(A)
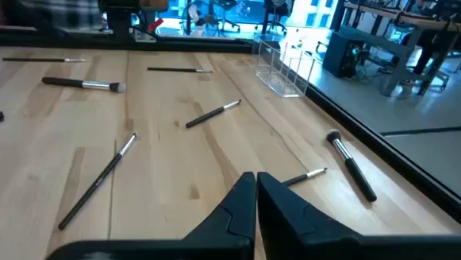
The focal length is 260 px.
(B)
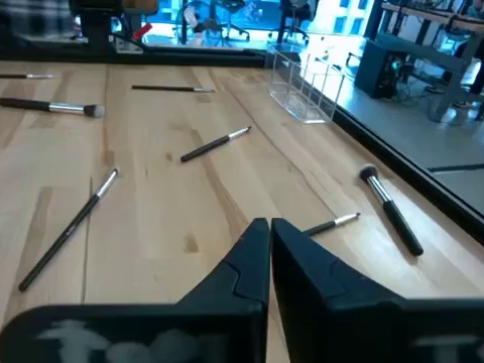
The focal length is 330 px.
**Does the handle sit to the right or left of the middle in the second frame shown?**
Right.

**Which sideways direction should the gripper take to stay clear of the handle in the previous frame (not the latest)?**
Left.

